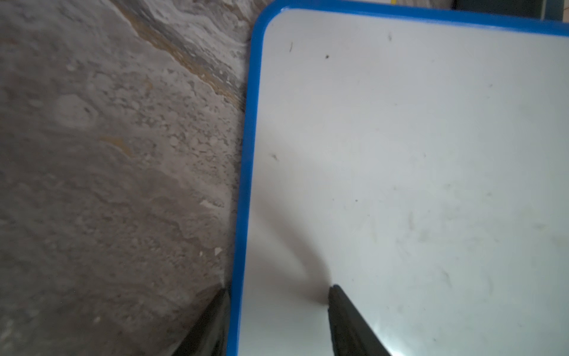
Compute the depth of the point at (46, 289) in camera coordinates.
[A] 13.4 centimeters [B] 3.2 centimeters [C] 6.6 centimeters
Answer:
C
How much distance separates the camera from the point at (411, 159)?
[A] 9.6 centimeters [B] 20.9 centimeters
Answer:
A
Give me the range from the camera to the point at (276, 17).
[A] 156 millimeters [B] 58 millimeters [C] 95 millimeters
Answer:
C
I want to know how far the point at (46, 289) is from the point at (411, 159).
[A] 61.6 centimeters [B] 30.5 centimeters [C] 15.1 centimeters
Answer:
C
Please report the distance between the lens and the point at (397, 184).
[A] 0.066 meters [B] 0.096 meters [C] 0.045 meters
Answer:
B
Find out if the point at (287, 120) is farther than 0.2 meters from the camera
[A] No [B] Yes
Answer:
A
